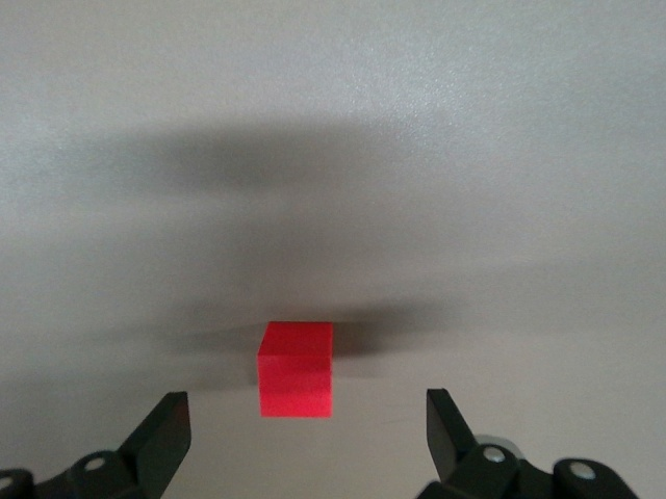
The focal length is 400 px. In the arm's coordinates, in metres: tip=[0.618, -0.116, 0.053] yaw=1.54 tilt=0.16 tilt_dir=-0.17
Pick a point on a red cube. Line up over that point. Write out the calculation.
Red cube: at (295, 358)
Spot straight below the gripper: (313, 360)
Offset right in the image ≈ -0.008 m
Offset up in the image ≈ 0.002 m
Image right, in the arm's axes = (cos(yaw), sin(yaw)) = (cos(1.54), sin(1.54)) = (0.031, 1.000)
Image up, in the arm's axes = (-sin(yaw), cos(yaw)) = (-1.000, 0.031)
Move = offset right · image right + offset up · image up = -0.008 · (0.031, 1.000) + 0.002 · (-1.000, 0.031) = (-0.002, -0.008) m
New position = tip + move = (0.618, -0.116) + (-0.002, -0.008) = (0.616, -0.124) m
Distance to move = √((-0.002)² + (-0.008)²) = 0.008 m
Lined up before moving (within 0.02 m)? 0.008 < 0.02, so yes
